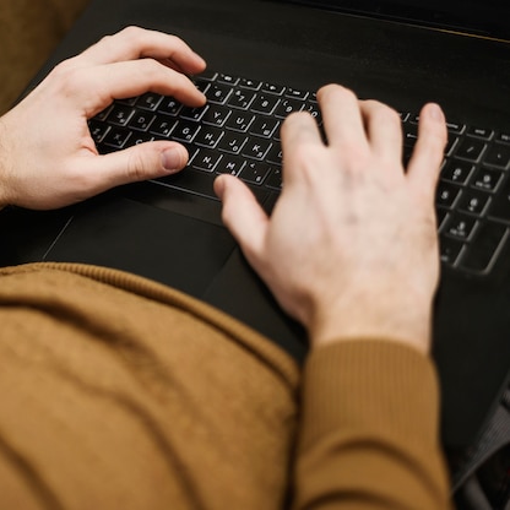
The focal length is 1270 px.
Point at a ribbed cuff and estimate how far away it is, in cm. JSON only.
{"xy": [369, 391], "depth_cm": 76.8}
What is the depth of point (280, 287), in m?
0.855
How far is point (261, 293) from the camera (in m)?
0.877
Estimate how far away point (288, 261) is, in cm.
84.3
